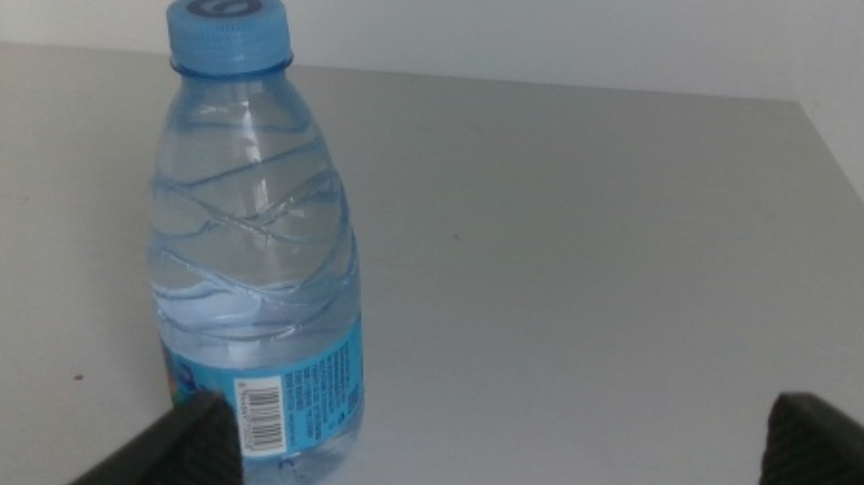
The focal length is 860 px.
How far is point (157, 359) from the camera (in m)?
0.357
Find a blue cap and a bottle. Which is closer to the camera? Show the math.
Blue cap: at (228, 35), depth ≈ 21.5 cm
Bottle: at (251, 251), depth ≈ 24.3 cm
Depths: 21.5 < 24.3
Closer to the camera: blue cap
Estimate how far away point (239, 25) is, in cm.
21.6
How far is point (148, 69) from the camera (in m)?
0.640
